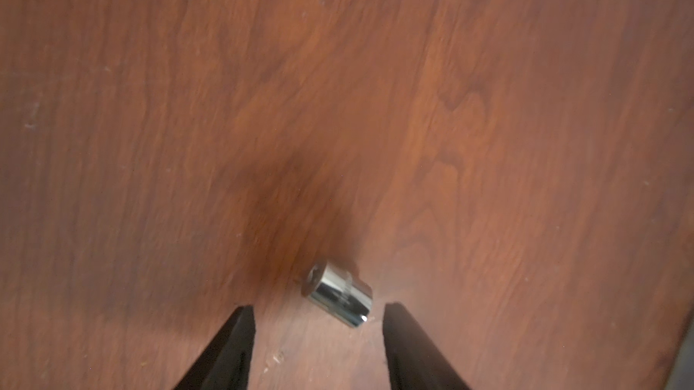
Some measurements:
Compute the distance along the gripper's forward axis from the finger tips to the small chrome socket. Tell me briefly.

Around 0.5 centimeters to go.

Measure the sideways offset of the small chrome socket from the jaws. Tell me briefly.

Estimate: 0.7 centimeters right.

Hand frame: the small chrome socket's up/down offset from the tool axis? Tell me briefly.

Jog 0.2 centimeters up.

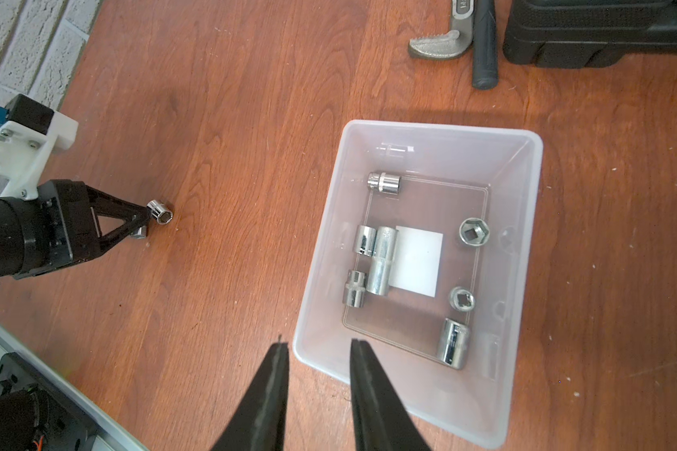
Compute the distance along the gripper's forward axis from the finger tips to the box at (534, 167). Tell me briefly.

Around 7.2 centimeters to go.

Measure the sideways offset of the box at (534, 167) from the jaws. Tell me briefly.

Estimate: 10.9 centimeters right.

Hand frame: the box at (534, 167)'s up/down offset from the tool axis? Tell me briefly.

Jog 4.1 centimeters up.

